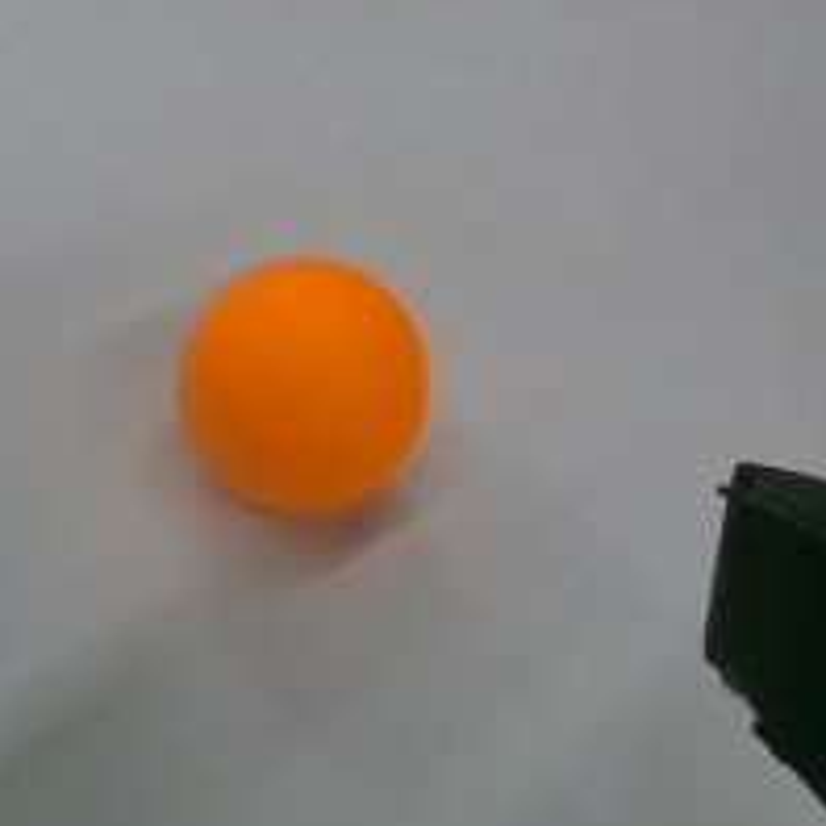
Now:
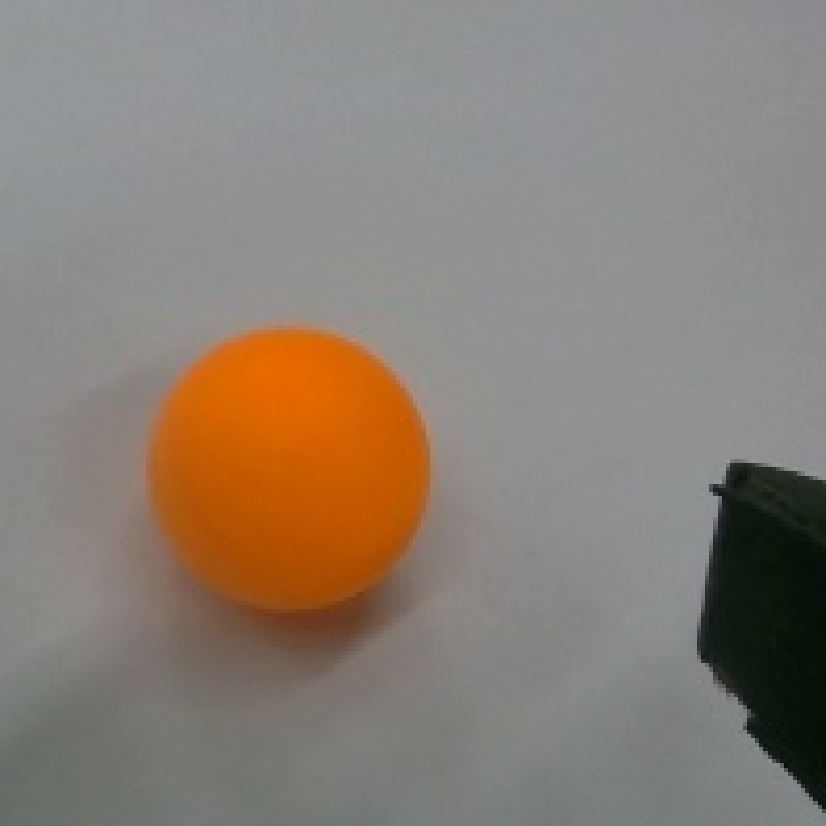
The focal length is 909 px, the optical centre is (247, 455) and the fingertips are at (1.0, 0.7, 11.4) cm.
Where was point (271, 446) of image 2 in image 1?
[289, 358]
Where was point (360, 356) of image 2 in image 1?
[370, 283]
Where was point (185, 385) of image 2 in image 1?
[210, 309]
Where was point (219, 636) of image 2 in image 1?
[237, 552]
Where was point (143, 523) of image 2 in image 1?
[170, 441]
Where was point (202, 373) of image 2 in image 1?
[225, 297]
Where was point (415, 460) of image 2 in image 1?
[416, 374]
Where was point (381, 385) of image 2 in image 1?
[388, 309]
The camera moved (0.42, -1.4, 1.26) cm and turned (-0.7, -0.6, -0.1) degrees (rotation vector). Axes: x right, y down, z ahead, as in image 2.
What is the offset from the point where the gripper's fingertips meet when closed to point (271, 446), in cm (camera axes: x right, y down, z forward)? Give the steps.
Match in image 1: (289, 358)
Lens distortion: small
Without the rotation = (289, 358) rotated by (0.7, 0.6, 0.1) degrees = (299, 347)
Shift in y = 347 - 446 = -99 px
Pixels from centre = 347 - 455 = -108 px
Depth = (focal length × move down - pixels from centre × move ahead) / shift = (909 × (-1.4) - (-108) × 1.26) / (-99) = (-1272.6 - (-136.08)) / (-99) = -1136.52 / (-99) = 11.5 cm
Right of the camera = (x - centre x) × depth / focal length = (271 - 247) × 11.5 / 909 = 0.3 cm
Down from the camera = (y - centre y) × depth / focal length = (446 - 455) × 11.5 / 909 = -0.1 cm
Offset = (right, down, depth) - fingertips = (0.3, -0.1, 11.5) - (1.0, 0.7, 11.4) = (-0.7, -0.8, 0.1) cm
Between the fingers? yes
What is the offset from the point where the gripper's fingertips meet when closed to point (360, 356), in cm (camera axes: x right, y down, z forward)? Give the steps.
Match in image 1: (370, 283)
Lens distortion: small
Without the rotation = (370, 283) rotated by (0.7, 0.6, 0.1) degrees = (380, 271)
Shift in y = 271 - 356 = -85 px
Pixels from centre = 271 - 455 = -184 px
Depth = (focal length × move down - pixels from centre × move ahead) / shift = (909 × (-1.4) - (-184) × 1.26) / (-85) = (-1272.6 - (-231.84)) / (-85) = -1040.76 / (-85) = 12.2 cm
Right of the camera = (x - centre x) × depth / focal length = (360 - 247) × 12.2 / 909 = 1.5 cm
Down from the camera = (y - centre y) × depth / focal length = (356 - 455) × 12.2 / 909 = -1.3 cm
Offset = (right, down, depth) - fingertips = (1.5, -1.3, 12.2) - (1.0, 0.7, 11.4) = (0.5, -2.0, 0.8) cm
Between the fingers? maybe
